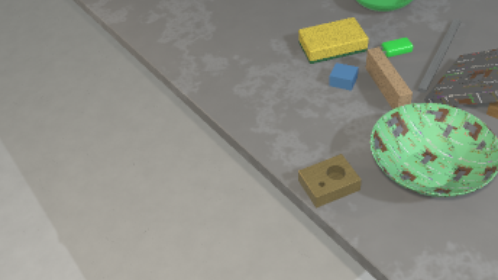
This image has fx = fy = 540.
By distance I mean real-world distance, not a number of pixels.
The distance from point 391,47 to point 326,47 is 11.4 centimeters.
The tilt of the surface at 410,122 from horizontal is 46°.
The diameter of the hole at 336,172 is 2.6 centimeters.
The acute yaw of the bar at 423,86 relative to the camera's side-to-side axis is 61°.
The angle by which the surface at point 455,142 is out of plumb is 51°.
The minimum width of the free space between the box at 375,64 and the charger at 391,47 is 2.1 centimeters.
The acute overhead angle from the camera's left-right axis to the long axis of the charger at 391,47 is 14°.
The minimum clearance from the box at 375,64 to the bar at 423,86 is 3.4 centimeters.
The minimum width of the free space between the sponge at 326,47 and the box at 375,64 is 4.3 centimeters.
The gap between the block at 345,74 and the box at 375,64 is 2.1 centimeters.
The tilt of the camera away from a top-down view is 42°.
